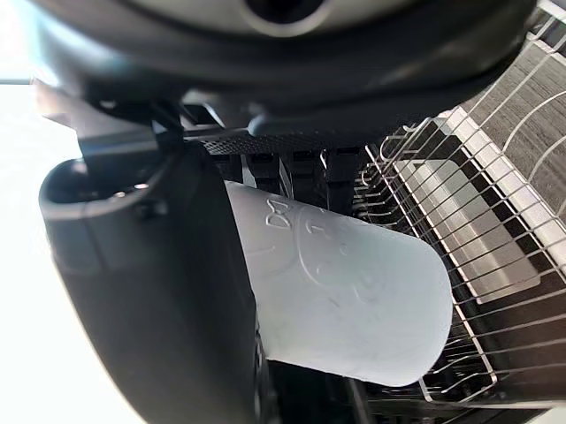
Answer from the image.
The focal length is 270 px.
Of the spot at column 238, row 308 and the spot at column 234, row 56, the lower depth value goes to the spot at column 234, row 56.
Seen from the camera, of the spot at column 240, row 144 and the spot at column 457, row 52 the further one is the spot at column 240, row 144.
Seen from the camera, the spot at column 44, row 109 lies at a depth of 2.0 inches.
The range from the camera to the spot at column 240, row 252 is 2.9 inches.
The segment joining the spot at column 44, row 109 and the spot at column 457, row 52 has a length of 3.0 inches.
